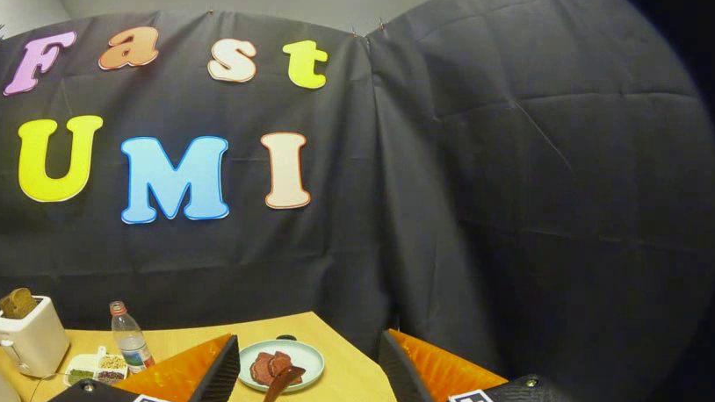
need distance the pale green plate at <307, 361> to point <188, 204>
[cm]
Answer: 63.0 cm
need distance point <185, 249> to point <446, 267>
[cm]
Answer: 85.4 cm
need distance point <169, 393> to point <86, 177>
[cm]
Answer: 92.5 cm
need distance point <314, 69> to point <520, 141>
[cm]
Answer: 86.4 cm
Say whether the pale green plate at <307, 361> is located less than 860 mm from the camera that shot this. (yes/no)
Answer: yes
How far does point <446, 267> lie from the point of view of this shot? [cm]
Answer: 89.8 cm
